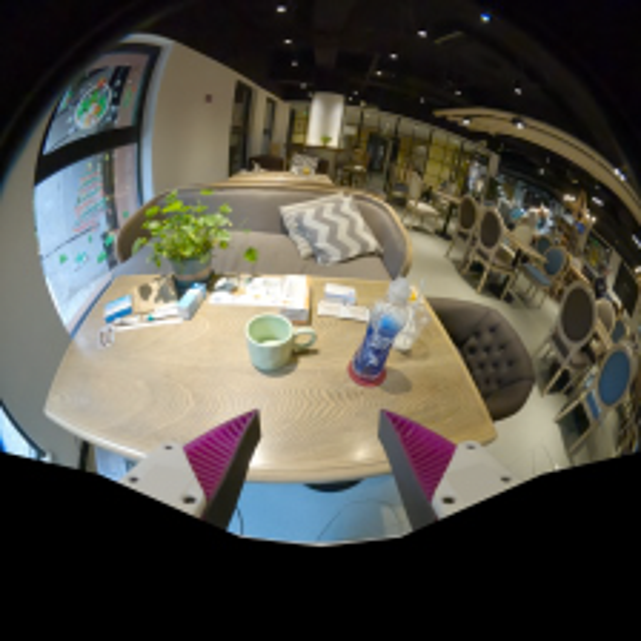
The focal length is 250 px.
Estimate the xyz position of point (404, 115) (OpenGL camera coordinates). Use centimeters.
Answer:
(194.5, 477.5, -409.9)

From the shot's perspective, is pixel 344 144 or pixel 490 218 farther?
pixel 344 144

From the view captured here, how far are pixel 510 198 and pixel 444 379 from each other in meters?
6.955

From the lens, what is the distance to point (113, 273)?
1063mm

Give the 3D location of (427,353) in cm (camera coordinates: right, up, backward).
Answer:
(28.5, -9.2, -63.0)

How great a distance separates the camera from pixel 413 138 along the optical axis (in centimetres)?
468.7

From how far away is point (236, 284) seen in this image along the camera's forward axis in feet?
2.467

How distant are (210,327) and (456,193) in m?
7.017

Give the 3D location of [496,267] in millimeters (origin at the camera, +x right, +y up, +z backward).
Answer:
(1911, 566, -2203)

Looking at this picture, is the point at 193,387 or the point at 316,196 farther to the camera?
the point at 316,196

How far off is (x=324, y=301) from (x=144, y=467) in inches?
26.97

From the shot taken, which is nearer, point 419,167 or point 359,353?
point 359,353

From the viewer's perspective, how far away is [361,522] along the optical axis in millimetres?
825

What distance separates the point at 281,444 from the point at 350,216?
1345mm

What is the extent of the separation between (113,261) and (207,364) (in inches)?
60.36

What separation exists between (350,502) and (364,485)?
0.115 metres

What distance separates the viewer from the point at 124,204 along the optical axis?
1.248 metres

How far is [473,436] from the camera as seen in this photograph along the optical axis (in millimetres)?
436

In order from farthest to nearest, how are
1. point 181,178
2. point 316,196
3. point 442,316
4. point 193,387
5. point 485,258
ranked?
point 485,258
point 181,178
point 316,196
point 442,316
point 193,387

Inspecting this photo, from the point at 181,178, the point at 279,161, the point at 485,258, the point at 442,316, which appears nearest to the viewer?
the point at 442,316

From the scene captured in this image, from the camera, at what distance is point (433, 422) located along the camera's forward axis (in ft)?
1.530

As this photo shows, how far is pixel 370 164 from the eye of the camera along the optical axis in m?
5.201

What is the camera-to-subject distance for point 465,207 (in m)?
2.475
